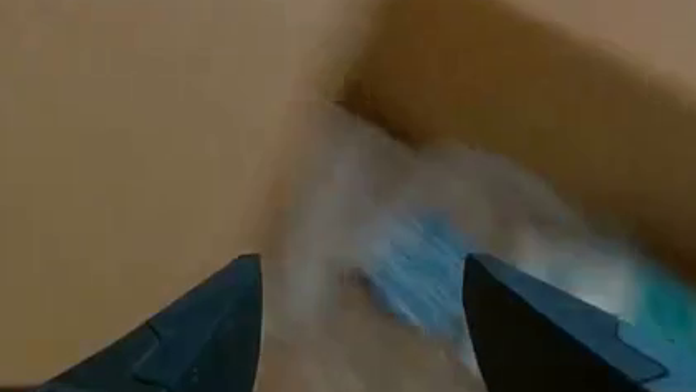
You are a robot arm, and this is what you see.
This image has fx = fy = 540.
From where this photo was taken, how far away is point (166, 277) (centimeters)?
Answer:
around 15.9 centimeters
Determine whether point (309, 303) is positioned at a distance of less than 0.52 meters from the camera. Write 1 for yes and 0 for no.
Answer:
1
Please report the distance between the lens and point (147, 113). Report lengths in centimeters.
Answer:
around 17.0 centimeters
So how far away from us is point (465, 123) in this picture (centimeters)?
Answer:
around 28.7 centimeters
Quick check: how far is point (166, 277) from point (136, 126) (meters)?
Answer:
around 0.049 meters
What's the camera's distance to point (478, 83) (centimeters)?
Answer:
around 25.9 centimeters
